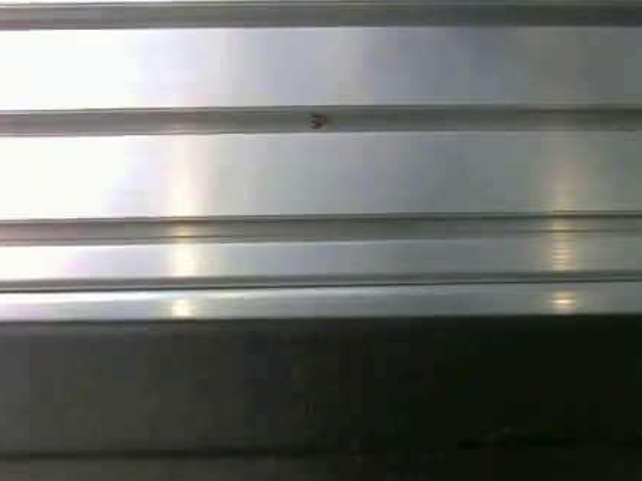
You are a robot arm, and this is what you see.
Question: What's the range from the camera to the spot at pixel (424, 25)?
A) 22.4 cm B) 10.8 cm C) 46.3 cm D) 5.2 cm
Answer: A

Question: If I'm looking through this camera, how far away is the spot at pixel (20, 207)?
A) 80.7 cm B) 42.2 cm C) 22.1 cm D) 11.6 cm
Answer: C

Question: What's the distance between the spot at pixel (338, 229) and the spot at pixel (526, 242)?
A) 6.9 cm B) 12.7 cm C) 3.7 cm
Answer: A

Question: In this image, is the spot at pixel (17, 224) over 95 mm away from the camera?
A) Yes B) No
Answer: A

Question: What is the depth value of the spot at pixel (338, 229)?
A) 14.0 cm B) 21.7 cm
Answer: B

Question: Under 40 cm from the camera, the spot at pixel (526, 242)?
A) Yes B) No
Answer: A

